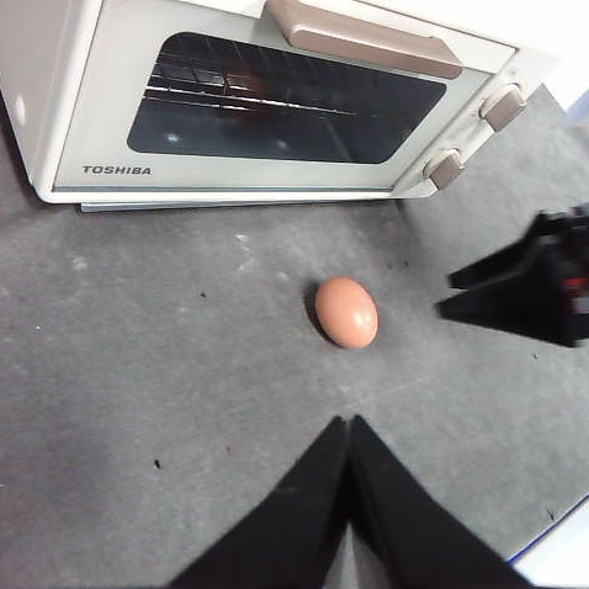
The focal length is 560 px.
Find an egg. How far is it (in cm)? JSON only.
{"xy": [348, 313], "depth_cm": 42.1}
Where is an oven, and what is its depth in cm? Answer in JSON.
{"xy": [93, 99], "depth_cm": 28.5}
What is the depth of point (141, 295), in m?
0.37
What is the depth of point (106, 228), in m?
0.38
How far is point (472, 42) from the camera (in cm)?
38.0
